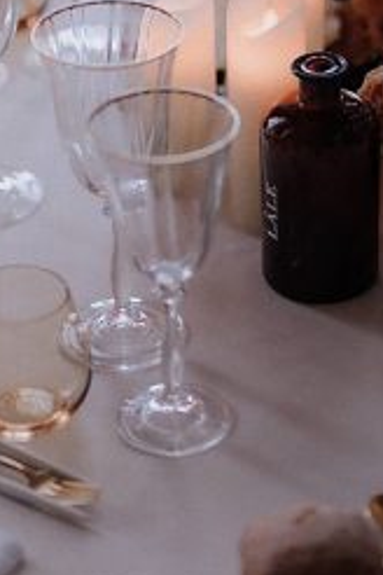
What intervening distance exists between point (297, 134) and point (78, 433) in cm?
25

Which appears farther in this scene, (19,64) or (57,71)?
(19,64)

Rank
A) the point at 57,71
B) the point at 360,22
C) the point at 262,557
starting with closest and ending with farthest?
the point at 262,557
the point at 57,71
the point at 360,22

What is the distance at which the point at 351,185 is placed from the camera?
1.14 m

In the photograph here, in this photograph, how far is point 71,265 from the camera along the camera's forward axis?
1.24 m

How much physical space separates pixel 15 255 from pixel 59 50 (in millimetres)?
183

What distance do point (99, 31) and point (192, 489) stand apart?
0.34 metres

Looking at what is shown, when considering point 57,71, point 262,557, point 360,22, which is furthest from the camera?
point 360,22

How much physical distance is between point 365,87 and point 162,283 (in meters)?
0.27

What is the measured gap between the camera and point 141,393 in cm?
110

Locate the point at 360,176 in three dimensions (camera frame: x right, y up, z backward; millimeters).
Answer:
(115, 75, -1137)

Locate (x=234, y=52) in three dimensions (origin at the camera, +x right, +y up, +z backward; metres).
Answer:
(0.03, 0.17, -1.20)

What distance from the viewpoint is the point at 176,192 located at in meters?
0.95

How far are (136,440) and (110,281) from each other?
0.19 metres

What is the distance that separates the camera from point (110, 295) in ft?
3.95

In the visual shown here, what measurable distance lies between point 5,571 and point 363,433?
24 cm

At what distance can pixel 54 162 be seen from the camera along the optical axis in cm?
137

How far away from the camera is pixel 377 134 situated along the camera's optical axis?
1.13m

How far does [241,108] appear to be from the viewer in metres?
1.22

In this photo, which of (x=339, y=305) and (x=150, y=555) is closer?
(x=150, y=555)

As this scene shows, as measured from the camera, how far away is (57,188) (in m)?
1.33

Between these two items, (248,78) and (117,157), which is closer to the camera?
(117,157)

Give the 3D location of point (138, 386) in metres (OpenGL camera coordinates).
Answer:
(-0.03, -0.06, -1.11)
